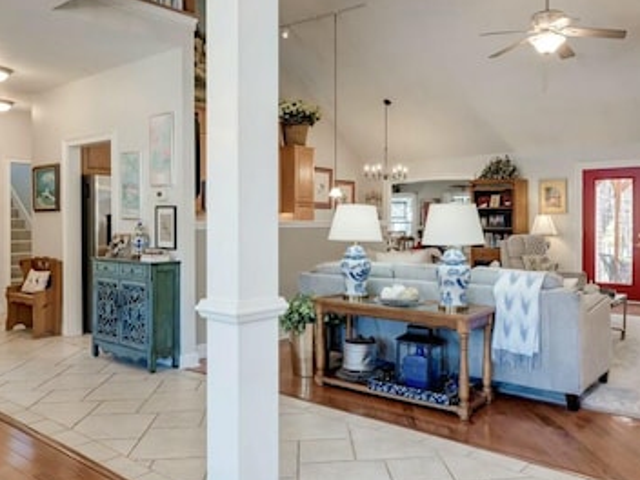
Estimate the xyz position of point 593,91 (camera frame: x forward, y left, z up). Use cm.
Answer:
(690, -374, 202)

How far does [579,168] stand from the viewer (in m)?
8.10

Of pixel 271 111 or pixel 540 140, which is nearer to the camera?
pixel 271 111

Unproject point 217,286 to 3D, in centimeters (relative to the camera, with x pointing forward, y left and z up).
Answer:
(188, 34, -15)

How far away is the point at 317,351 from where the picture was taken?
165 inches

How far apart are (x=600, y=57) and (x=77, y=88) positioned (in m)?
6.04

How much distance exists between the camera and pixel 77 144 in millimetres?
5829

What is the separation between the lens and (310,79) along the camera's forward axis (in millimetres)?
8792

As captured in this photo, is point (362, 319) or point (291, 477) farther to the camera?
point (362, 319)

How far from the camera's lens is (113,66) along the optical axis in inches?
206

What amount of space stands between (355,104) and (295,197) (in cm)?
264

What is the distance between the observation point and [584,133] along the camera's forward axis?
25.4ft

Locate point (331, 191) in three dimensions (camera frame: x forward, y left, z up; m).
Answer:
(8.78, -0.22, 0.80)

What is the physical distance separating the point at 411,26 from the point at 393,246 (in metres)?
3.99

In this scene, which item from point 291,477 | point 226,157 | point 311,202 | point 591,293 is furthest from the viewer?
point 311,202

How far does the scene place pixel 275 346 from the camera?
6.30ft

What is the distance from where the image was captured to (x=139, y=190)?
17.0 feet

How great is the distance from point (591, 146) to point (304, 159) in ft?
14.7

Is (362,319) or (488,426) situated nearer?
(488,426)

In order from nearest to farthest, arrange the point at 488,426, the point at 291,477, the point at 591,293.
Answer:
1. the point at 291,477
2. the point at 488,426
3. the point at 591,293

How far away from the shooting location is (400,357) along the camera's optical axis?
12.4 feet

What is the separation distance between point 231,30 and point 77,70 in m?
4.18

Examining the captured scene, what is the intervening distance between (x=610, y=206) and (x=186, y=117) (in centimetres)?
650
